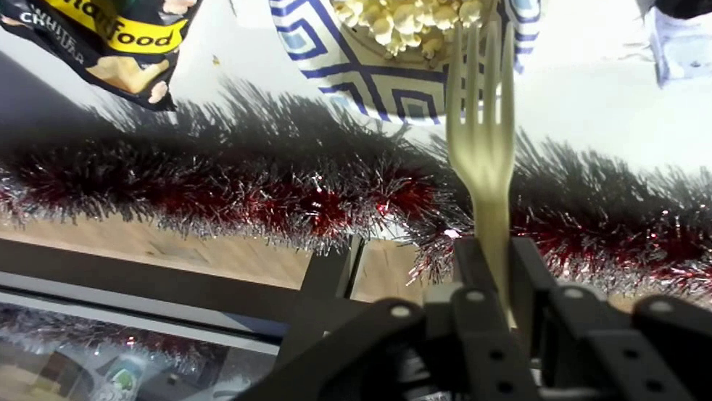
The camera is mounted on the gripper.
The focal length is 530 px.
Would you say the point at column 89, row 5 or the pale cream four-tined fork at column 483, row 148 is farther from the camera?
The point at column 89, row 5
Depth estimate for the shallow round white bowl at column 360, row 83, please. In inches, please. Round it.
14in
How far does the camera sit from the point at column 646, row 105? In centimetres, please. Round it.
34cm
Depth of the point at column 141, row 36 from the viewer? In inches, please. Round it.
13in
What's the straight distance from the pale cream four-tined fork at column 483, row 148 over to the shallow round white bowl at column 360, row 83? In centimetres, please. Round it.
20cm
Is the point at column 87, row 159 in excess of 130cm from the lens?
No
